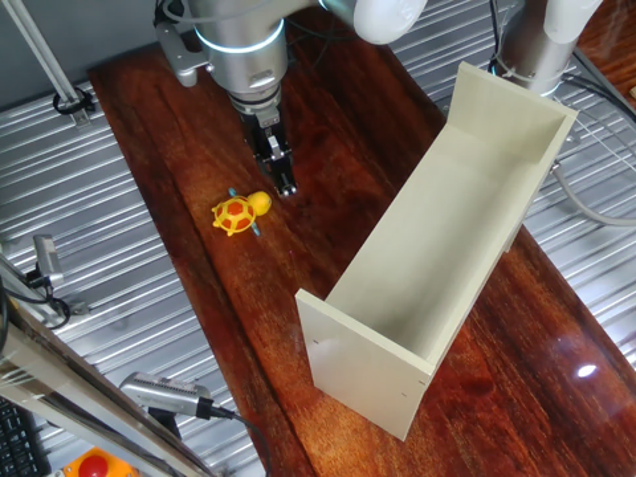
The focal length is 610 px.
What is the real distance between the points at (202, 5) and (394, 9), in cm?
19.7
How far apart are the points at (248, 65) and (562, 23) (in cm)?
49.5
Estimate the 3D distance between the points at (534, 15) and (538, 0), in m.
0.033
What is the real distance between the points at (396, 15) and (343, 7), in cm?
5.5
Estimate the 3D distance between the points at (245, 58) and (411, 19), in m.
0.191
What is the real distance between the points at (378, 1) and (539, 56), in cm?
47.3
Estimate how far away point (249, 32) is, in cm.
65.8
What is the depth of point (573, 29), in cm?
94.6
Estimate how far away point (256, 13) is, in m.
0.643
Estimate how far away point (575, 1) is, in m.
0.880
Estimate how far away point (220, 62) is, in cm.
70.0
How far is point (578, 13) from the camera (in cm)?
91.1
